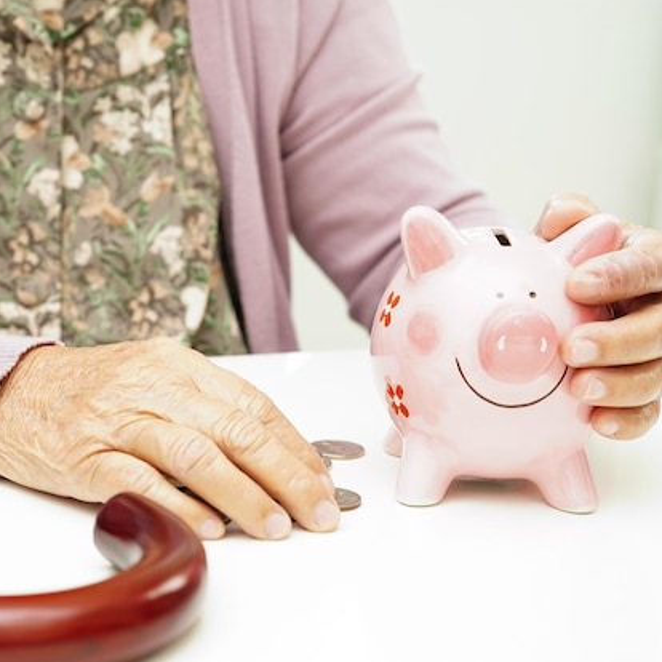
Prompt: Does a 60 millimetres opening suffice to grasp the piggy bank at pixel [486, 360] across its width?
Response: No.

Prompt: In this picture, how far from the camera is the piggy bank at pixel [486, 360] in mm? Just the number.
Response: 672

